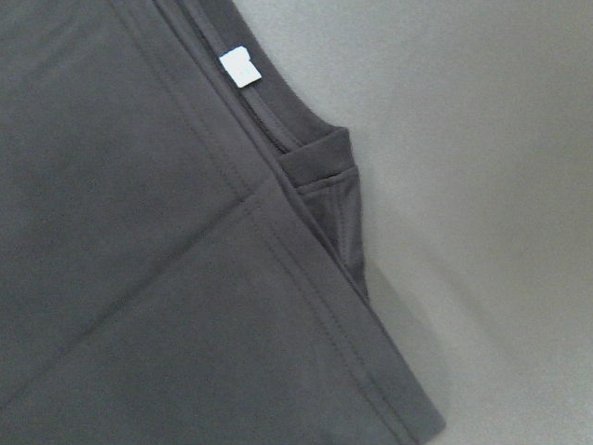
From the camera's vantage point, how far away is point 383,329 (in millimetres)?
198

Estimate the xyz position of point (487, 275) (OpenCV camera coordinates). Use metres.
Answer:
(0.088, 0.024, 0.199)

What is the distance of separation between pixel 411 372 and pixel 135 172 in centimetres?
16.1

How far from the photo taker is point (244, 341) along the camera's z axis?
0.201 metres

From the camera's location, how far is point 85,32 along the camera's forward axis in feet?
0.702

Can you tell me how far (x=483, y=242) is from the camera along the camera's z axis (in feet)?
0.655

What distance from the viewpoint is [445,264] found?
7.89 inches

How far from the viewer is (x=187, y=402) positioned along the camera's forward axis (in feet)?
0.665

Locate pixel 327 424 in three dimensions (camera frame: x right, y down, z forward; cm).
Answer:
(1.4, 9.2, 19.5)

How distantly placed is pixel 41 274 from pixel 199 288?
0.080 metres

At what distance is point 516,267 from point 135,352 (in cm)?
18.3

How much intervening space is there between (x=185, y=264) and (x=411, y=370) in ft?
0.379

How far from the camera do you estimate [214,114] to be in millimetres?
207

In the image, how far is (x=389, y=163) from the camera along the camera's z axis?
0.670 ft

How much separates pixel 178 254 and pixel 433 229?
0.397 feet

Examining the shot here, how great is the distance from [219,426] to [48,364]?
0.290 ft

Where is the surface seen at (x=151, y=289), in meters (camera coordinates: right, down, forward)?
(-0.069, 0.032, 0.206)

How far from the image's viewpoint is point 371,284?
202 millimetres
